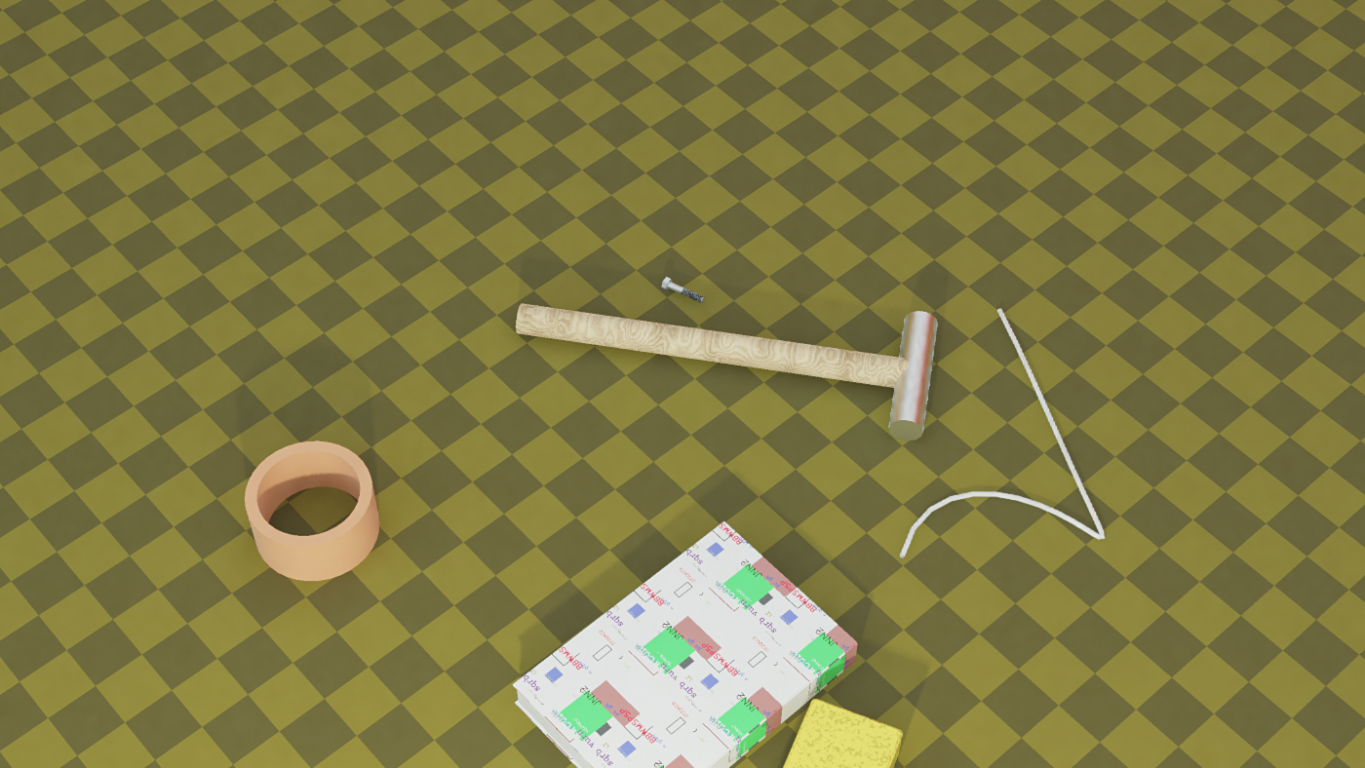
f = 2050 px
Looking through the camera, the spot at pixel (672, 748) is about 141 cm away.
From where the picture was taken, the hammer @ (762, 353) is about 163 cm away.
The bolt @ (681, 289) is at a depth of 169 cm.
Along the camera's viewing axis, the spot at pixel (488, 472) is 158 cm out.
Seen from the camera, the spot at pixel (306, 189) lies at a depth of 176 cm.
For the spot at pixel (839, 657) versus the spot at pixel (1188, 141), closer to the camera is the spot at pixel (839, 657).
